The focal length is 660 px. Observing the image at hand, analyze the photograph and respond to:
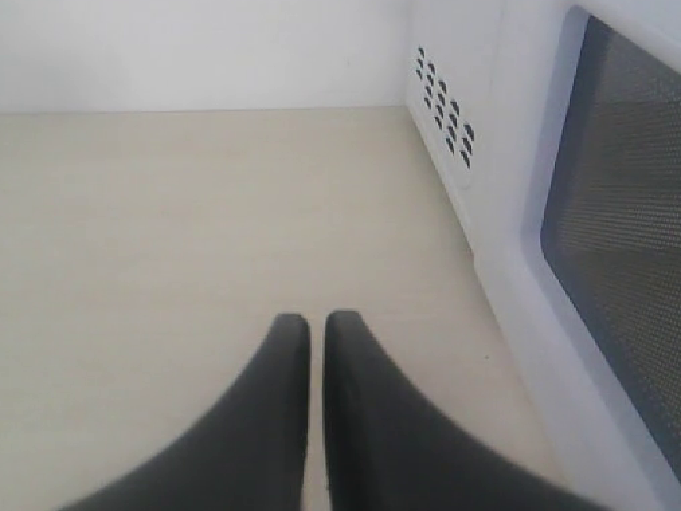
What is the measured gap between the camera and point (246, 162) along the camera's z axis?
0.575 m

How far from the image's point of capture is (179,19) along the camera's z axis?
0.587 metres

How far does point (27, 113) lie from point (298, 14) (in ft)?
0.948

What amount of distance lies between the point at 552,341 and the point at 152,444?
0.668 feet

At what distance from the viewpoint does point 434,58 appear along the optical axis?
0.517 m

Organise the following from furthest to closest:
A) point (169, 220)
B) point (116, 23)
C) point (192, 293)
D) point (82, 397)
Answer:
point (116, 23)
point (169, 220)
point (192, 293)
point (82, 397)

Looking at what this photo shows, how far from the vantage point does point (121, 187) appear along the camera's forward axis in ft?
1.760

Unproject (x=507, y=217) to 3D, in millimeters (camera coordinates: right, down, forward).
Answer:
(95, -22, 381)

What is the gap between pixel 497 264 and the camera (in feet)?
1.316

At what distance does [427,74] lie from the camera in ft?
1.773

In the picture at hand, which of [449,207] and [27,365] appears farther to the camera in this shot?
[449,207]

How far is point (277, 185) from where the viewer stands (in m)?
0.544

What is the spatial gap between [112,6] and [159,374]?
1.212 ft

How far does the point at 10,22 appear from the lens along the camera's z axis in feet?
1.895

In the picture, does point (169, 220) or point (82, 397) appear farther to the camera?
point (169, 220)

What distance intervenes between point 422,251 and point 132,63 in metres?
0.341

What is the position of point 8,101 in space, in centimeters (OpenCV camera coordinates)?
(-32.2, -15.0, 62.7)

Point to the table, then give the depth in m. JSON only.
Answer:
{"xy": [94, 252], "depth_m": 0.462}
